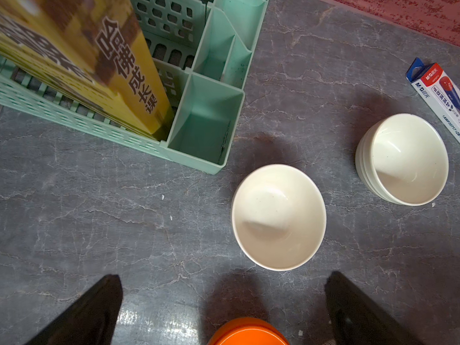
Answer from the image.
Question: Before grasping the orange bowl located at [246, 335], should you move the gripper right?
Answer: yep

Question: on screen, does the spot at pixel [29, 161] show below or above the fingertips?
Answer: above

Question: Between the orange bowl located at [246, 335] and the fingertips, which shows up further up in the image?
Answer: the fingertips

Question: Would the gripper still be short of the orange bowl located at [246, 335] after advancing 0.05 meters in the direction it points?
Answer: yep

